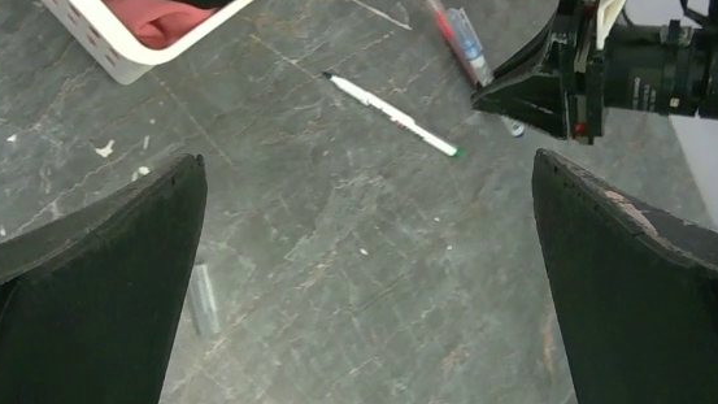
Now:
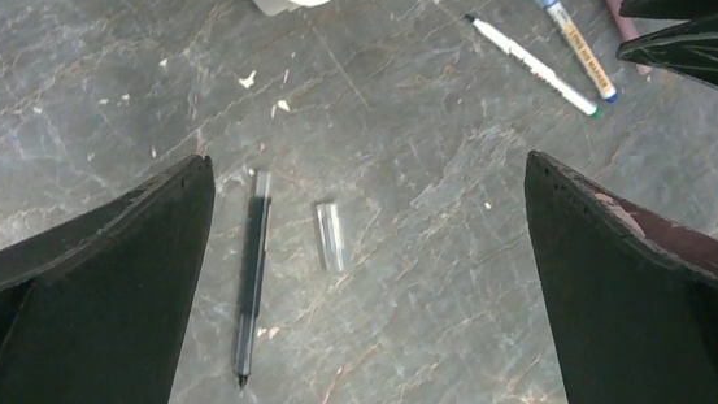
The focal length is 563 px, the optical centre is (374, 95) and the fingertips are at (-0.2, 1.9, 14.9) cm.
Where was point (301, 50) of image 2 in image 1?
[161, 116]
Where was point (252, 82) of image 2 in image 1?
[110, 151]
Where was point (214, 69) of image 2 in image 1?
[69, 141]
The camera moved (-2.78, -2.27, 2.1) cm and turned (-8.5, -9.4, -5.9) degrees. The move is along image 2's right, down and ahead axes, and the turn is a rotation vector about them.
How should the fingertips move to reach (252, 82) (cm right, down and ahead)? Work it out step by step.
Same point in image 1: (110, 151)
Lens distortion: small
Corrected for the turn = (110, 151) rotated by (8.5, 9.4, 5.9) degrees = (216, 45)
Shift in y = 45 − 82 = -37 px
Pixels from centre = 45 − 95 = -50 px
Depth = (focal length × move down − pixels from centre × move ahead) ÷ shift = (563 × (-2.27) − (-50) × 2.1) ÷ (-37) = (-1278.01 − (-105)) ÷ (-37) = -1173.01 ÷ (-37) = 31.7 cm
Right of the camera = (x − centre x) × depth ÷ focal length = (252 − 374) × 31.7 ÷ 563 = -6.9 cm
Down from the camera = (y − centre y) × depth ÷ focal length = (82 − 95) × 31.7 ÷ 563 = -0.7 cm
Offset = (right, down, depth) − fingertips = (-6.9, -0.7, 31.7) − (-0.2, 1.9, 14.9) = (-6.7, -2.6, 16.8) cm
Is that point where the fingertips would close? no
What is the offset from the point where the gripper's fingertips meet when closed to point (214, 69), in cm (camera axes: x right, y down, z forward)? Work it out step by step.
Same point in image 1: (69, 141)
Lens distortion: small
Corrected for the turn = (69, 141) rotated by (8.5, 9.4, 5.9) degrees = (180, 32)
Shift in y = 32 − 69 = -37 px
Pixels from centre = 32 − 95 = -63 px
Depth = (focal length × move down − pixels from centre × move ahead) ÷ shift = (563 × (-2.27) − (-63) × 2.1) ÷ (-37) = (-1278.01 − (-132.3)) ÷ (-37) = -1145.71 ÷ (-37) = 31.0 cm
Right of the camera = (x − centre x) × depth ÷ focal length = (214 − 374) × 31.0 ÷ 563 = -8.8 cm
Down from the camera = (y − centre y) × depth ÷ focal length = (69 − 95) × 31.0 ÷ 563 = -1.4 cm
Offset = (right, down, depth) − fingertips = (-8.8, -1.4, 31.0) − (-0.2, 1.9, 14.9) = (-8.6, -3.3, 16.1) cm
Is that point where the fingertips would close? no
